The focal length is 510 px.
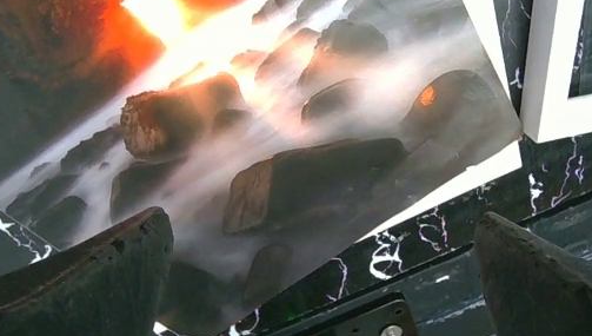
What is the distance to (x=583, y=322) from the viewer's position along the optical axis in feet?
0.273

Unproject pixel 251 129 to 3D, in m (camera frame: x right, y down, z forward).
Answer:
(-0.027, -0.024, 0.319)

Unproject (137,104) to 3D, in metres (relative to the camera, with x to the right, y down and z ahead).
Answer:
(-0.091, -0.037, 0.298)

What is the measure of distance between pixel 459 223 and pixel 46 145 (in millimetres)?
296

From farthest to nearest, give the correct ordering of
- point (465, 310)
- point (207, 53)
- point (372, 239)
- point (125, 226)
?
point (465, 310) → point (372, 239) → point (207, 53) → point (125, 226)

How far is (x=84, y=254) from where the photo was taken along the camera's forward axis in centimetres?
10.7

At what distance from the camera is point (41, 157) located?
305 mm

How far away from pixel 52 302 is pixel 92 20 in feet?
0.711

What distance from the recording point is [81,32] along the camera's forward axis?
27.3 centimetres

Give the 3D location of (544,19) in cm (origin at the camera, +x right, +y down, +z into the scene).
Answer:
(15.4, -9.2, 30.2)

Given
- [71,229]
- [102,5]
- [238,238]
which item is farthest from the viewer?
[238,238]

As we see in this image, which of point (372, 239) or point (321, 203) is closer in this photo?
point (321, 203)

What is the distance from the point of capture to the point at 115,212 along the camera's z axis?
1.092 feet

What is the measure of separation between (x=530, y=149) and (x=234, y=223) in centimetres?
22.6

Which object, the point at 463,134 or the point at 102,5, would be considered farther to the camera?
the point at 463,134

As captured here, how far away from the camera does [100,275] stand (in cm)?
10.7

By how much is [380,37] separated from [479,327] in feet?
1.017

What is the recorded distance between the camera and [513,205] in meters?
0.400

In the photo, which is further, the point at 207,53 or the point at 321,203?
the point at 321,203

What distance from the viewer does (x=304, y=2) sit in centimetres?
28.4

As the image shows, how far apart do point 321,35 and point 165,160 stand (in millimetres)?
122

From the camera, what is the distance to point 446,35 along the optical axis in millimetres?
309

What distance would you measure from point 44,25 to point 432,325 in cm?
38.5
